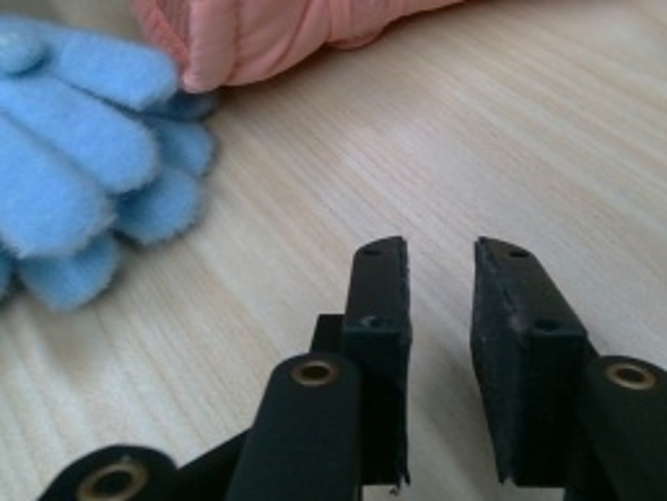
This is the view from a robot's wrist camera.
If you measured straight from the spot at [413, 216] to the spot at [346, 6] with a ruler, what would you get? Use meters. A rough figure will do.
0.06 meters
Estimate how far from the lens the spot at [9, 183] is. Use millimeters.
124 millimeters
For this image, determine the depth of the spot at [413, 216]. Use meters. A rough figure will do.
0.14 meters
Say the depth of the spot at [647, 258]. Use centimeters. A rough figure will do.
12 centimeters
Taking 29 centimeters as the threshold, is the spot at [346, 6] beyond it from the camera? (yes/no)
No
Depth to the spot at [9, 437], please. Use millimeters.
131 millimeters
